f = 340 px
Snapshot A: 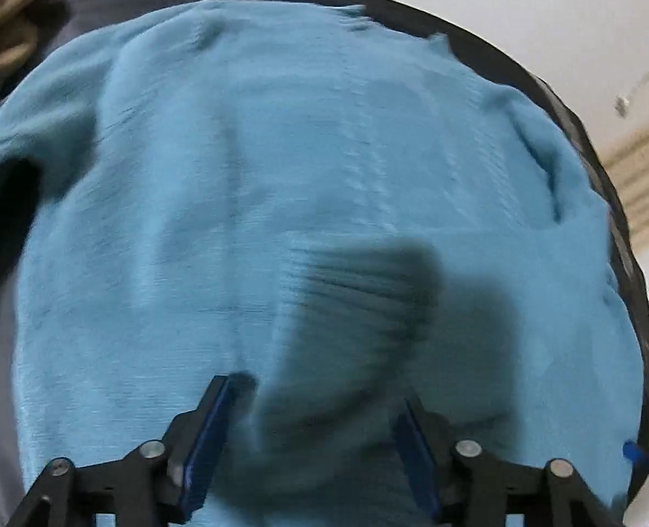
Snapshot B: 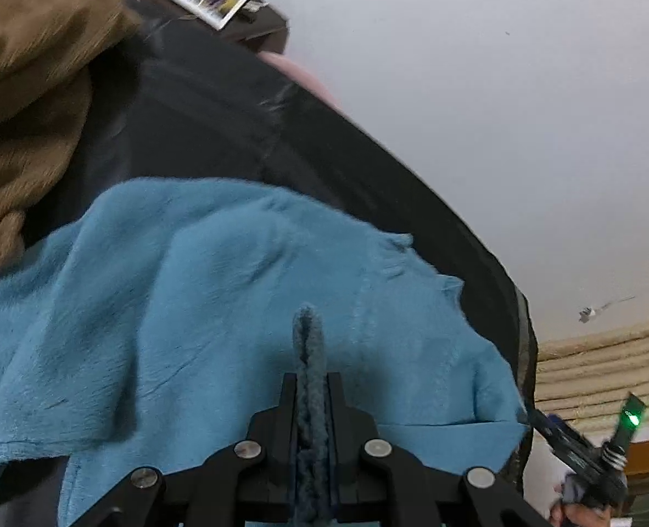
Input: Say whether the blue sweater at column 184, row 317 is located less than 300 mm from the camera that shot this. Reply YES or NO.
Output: YES.
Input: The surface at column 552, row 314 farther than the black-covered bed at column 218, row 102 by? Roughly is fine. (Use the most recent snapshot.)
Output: Around 773 mm.
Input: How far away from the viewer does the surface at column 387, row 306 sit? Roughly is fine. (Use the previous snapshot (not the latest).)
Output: Around 149 mm.
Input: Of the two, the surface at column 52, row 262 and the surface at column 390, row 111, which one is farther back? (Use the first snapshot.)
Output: The surface at column 390, row 111.
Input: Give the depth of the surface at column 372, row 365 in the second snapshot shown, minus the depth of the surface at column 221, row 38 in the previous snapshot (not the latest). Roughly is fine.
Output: 73 mm.
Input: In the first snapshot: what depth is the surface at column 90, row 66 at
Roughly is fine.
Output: Around 146 mm.
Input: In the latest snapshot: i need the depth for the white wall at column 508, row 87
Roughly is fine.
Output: Around 623 mm.
